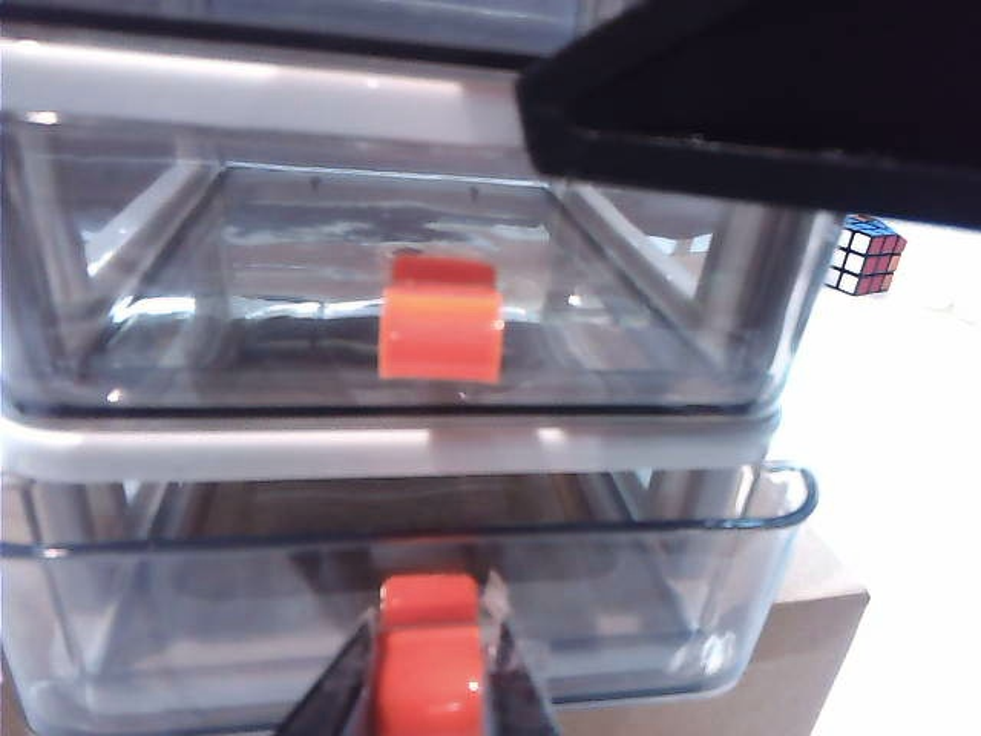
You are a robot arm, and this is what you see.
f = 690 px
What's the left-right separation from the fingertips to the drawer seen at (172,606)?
Close to 4.8 centimeters to the left.
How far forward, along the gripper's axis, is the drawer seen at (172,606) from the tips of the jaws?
About 2.1 centimeters, forward only.
